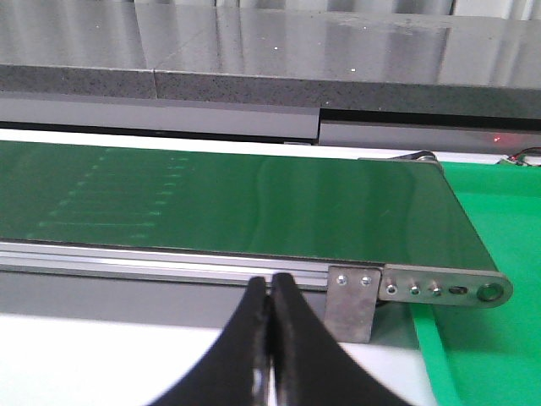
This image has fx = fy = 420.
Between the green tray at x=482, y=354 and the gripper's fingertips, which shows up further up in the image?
the gripper's fingertips
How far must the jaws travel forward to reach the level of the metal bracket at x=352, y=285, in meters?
~0.139 meters
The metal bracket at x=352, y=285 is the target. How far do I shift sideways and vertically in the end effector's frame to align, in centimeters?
right 5.2 centimeters, down 8.3 centimeters
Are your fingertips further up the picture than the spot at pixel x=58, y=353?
yes
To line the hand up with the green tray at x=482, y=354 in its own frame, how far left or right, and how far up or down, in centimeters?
right 14.6 centimeters, down 13.8 centimeters
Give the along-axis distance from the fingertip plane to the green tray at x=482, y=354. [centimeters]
~13.9 centimeters
